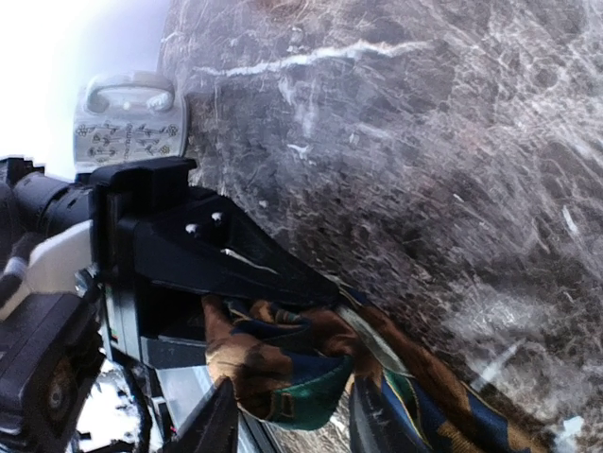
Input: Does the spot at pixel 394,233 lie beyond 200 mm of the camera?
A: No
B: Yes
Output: A
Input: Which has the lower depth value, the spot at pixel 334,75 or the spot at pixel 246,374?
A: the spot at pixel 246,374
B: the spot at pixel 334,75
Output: A
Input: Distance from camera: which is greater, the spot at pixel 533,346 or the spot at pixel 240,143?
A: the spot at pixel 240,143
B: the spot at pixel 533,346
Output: A
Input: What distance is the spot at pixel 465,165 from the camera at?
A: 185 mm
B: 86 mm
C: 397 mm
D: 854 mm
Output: B
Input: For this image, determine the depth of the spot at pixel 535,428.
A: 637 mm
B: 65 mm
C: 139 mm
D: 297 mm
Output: B
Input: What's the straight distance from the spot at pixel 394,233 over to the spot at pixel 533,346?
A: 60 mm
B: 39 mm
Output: A
